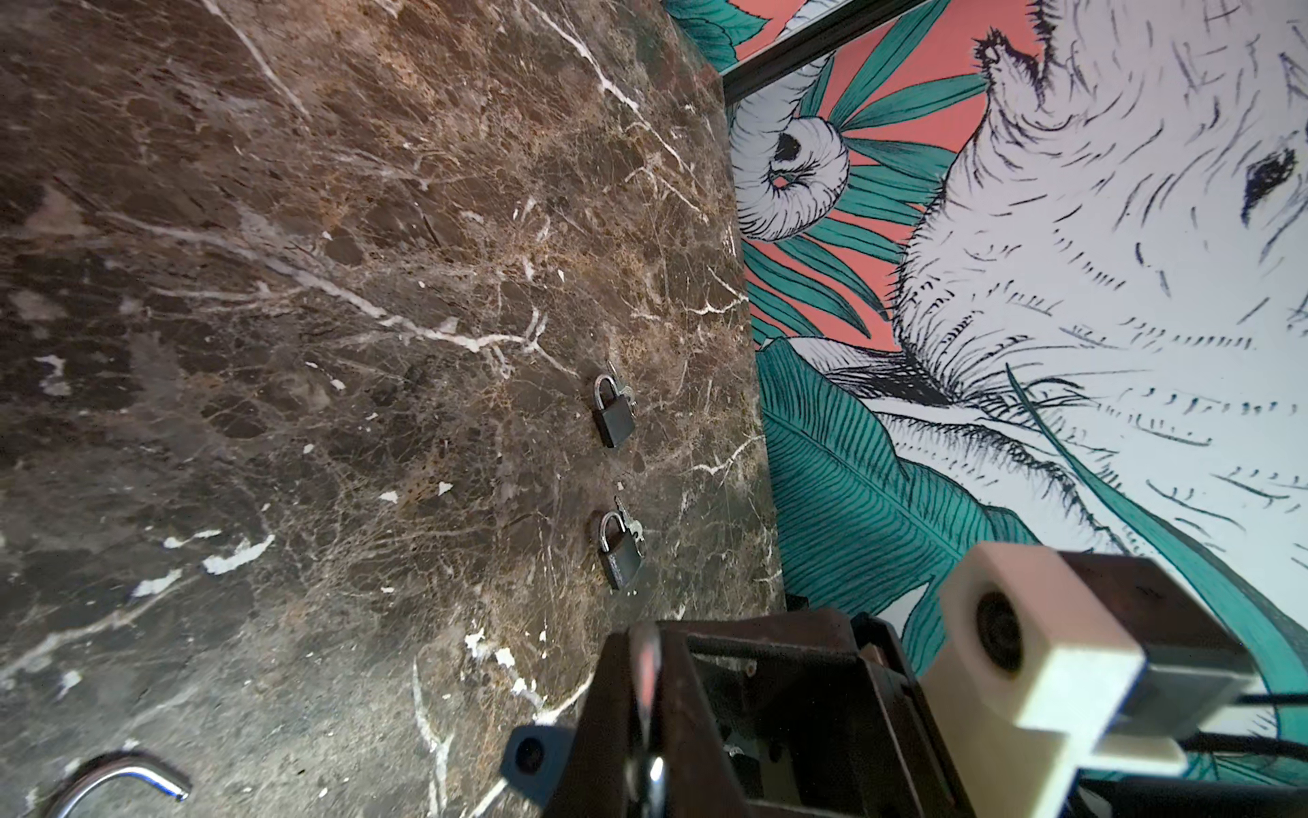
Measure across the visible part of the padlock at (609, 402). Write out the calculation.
Real size ≈ 5.2 cm
Edges: (600, 374), (622, 442)
Size in pixels = √((622 - 600)² + (442 - 374)²) = 71 px
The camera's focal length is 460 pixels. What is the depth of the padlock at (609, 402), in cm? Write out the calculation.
Distance = focal length × real size / size in pixels = 460 × 5.2 / 71 = 33.7 cm
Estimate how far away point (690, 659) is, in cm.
8.3
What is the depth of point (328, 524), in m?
0.200
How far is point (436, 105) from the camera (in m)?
0.267
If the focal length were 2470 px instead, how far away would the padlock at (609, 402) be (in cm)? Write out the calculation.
Distance = focal length × real size / size in pixels = 2470 × 5.2 / 71 = 180.9 cm
